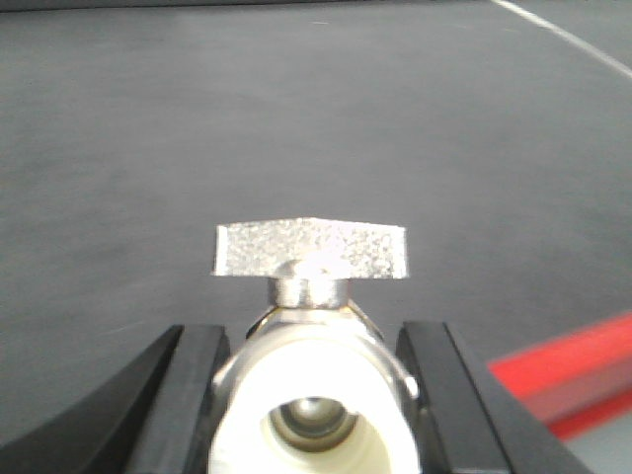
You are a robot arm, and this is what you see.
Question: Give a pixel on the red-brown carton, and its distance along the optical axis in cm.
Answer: I can't find the red-brown carton in this picture.

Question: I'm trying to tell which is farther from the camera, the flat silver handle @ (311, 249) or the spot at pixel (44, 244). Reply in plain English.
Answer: Between the flat silver handle @ (311, 249) and the spot at pixel (44, 244), the greater distance from the camera belongs to the spot at pixel (44, 244).

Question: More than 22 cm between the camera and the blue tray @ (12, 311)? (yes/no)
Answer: I don't see the blue tray anywhere in the frame.

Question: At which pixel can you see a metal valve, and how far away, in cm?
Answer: (311, 395), 10 cm

